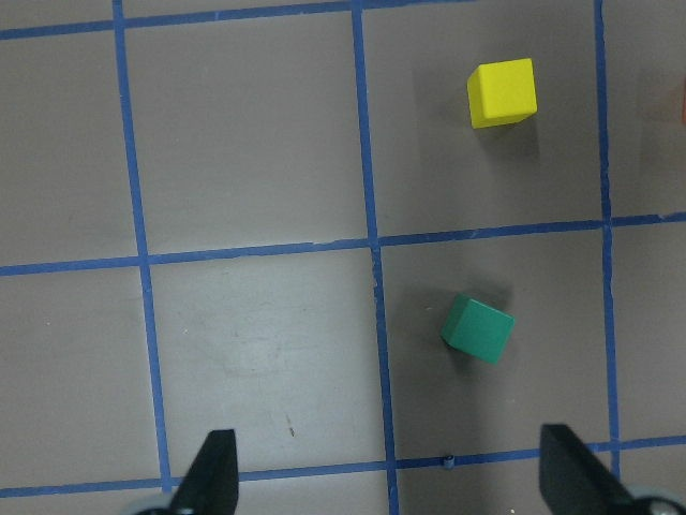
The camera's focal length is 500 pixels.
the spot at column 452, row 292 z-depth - 51.7 cm
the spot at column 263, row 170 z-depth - 50.7 cm
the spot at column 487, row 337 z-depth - 47.0 cm
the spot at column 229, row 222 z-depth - 51.0 cm
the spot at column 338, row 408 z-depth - 52.4 cm
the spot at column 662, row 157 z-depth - 50.9 cm
